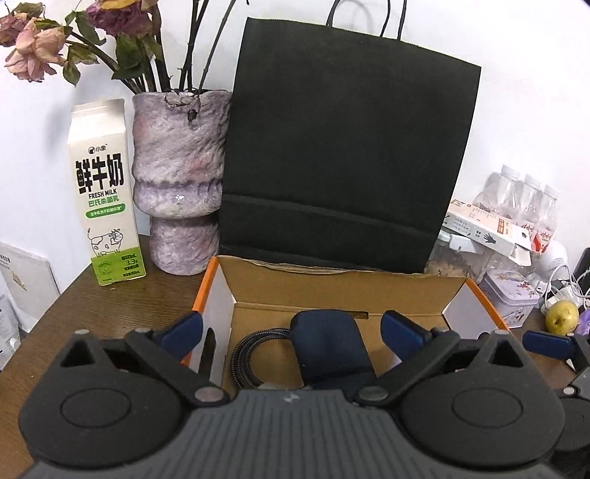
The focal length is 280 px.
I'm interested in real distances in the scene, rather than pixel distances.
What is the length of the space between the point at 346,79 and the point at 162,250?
12.00 inches

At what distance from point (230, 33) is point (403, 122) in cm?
26.5

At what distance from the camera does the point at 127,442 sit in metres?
0.036

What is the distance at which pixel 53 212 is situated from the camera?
18.16 inches

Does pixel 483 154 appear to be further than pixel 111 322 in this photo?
Yes

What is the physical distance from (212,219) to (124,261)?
13.3cm

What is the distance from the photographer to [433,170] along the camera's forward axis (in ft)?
0.868

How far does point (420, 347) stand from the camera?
96mm

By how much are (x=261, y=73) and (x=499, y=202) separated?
0.395 m

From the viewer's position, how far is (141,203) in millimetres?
296

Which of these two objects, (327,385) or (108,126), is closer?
(327,385)

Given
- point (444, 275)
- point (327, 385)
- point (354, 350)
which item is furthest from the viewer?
point (444, 275)

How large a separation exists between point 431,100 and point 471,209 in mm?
179

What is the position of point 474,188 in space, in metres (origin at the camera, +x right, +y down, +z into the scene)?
(0.292, -0.085, 0.384)

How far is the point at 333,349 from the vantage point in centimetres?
22.7

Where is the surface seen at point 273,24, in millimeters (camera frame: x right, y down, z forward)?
(-21, -216, 219)

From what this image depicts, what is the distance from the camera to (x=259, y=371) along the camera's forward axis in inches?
9.92

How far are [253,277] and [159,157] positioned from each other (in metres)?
0.171

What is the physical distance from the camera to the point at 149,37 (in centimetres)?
18.7

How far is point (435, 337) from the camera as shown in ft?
0.309

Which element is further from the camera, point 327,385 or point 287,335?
point 287,335

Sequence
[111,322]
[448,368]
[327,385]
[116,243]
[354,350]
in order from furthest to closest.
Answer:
[116,243]
[111,322]
[354,350]
[327,385]
[448,368]

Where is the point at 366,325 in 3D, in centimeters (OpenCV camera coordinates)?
(8.9, 10.7, 32.9)
